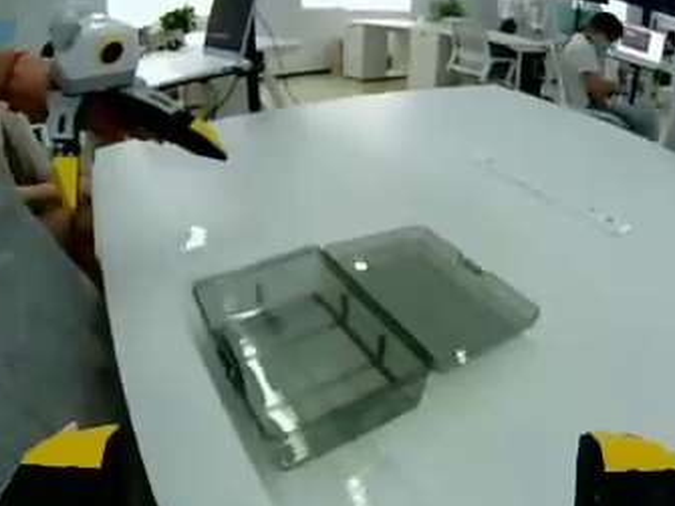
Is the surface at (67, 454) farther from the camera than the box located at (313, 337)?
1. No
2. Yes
1. No

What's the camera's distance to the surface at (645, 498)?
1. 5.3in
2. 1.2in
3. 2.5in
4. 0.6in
3. 2.5in

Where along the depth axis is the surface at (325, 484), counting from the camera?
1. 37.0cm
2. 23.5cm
2. 23.5cm

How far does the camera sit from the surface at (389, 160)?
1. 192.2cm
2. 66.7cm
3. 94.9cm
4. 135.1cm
2. 66.7cm

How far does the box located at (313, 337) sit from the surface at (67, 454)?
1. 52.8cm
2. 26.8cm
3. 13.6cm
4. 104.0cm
2. 26.8cm

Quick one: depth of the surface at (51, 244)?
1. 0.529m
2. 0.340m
2. 0.340m

